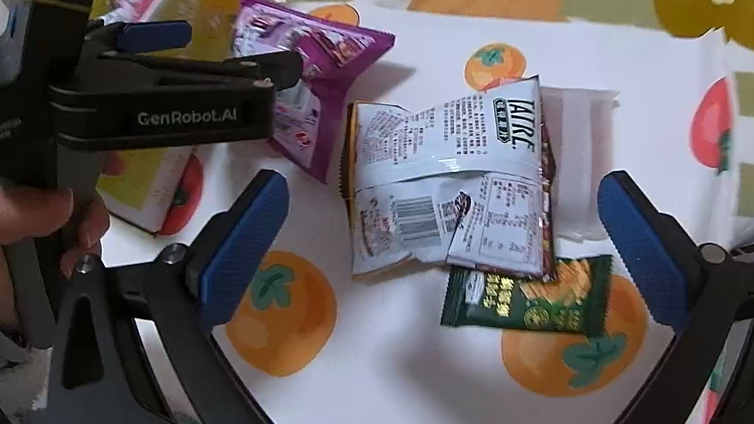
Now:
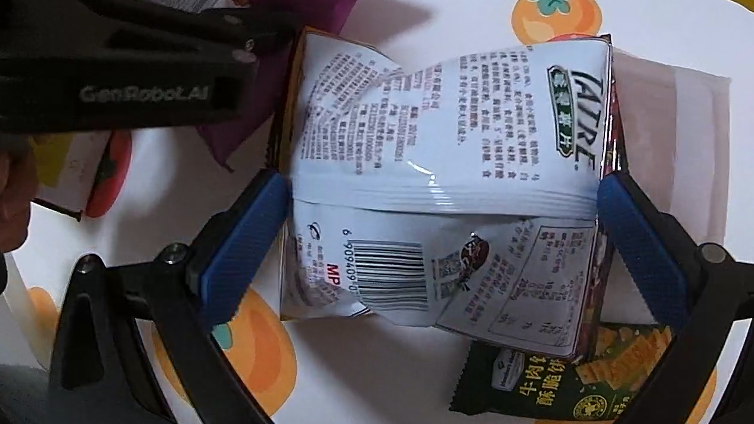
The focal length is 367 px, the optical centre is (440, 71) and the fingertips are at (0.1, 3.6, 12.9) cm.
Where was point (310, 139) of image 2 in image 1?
[368, 153]
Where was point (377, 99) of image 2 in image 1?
[401, 127]
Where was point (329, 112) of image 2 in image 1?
[377, 138]
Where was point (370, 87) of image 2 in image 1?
[398, 123]
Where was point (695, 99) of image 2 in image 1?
[579, 107]
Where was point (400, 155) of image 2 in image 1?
[415, 150]
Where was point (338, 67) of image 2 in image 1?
[379, 118]
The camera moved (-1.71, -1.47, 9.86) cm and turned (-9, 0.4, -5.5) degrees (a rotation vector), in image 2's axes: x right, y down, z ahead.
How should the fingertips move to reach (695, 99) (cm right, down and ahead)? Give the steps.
Same point in image 1: (579, 107)
Lens distortion: too large to triangulate
Depth: about 11.7 cm
Right of the camera: about 9.9 cm
Down from the camera: about 1.1 cm
From the fingertips = (right, down, depth) - fingertips = (9.9, 1.1, 11.7) - (0.1, 3.6, 12.9) = (9.8, -2.5, -1.2) cm
Would the fingertips close on that exact spot? no
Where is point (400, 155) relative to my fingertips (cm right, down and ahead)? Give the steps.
Same point in image 1: (415, 150)
Lens distortion: small
With the camera's turn undone = (415, 150) rotated by (9, -0.4, 5.5) degrees = (408, 88)
Disparity in y = 88 - 155 = -67 px
Pixels from centre = 88 - 71 = 17 px
Depth = (focal length * move down - pixels from centre * move ahead) / disparity = (367 * (-1.47) - 17 * 9.86) / (-67) = (-539.49 - 167.62) / (-67) = -707.11 / (-67) = 10.6 cm
Right of the camera = (x - centre x) * depth / focal length = (400 - 440) * 10.6 / 367 = -1.2 cm
Down from the camera = (y - centre y) * depth / focal length = (155 - 71) * 10.6 / 367 = 2.4 cm
From the fingertips = (right, down, depth) - fingertips = (-1.2, 2.4, 10.6) - (0.1, 3.6, 12.9) = (-1.3, -1.2, -2.3) cm
Would the fingertips close on that exact spot? maybe
